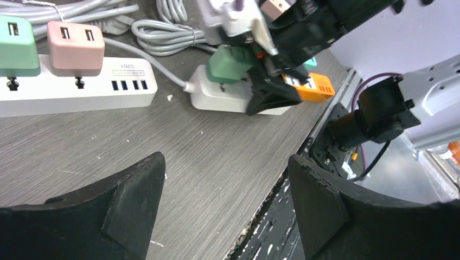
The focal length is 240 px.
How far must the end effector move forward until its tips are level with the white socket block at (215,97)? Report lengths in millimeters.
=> 135 mm
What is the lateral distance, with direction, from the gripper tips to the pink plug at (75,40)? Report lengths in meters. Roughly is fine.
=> 0.13 m to the left
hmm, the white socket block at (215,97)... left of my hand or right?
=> Left
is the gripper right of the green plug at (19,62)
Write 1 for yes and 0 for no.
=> 1
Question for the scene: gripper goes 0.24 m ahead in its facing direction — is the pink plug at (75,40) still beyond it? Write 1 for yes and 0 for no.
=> 0
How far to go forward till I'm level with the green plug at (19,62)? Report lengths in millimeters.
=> 85 mm
